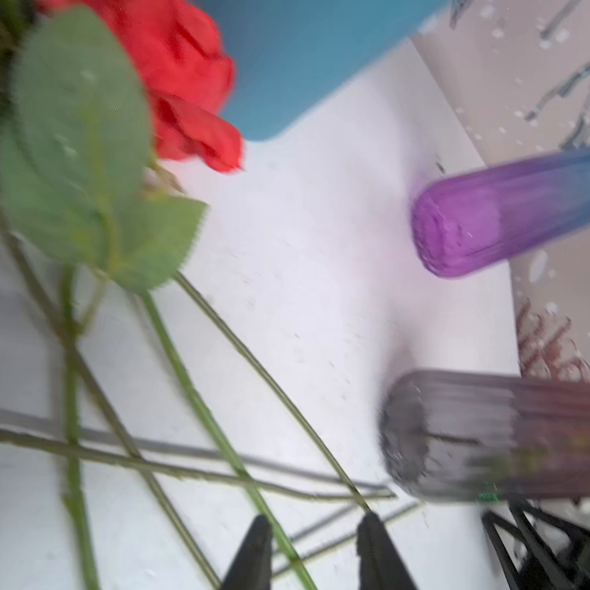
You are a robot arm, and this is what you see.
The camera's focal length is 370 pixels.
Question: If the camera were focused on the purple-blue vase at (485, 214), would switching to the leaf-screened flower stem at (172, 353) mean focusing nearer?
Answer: Yes.

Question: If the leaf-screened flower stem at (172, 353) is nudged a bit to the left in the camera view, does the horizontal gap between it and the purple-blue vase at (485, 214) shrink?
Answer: No.

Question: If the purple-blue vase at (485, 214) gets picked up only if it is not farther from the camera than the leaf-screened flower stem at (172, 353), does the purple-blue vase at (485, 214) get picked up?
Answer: No.

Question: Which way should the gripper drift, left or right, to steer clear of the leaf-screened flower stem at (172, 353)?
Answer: Right.

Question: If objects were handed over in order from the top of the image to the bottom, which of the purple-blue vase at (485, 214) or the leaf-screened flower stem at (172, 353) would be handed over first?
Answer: The purple-blue vase.

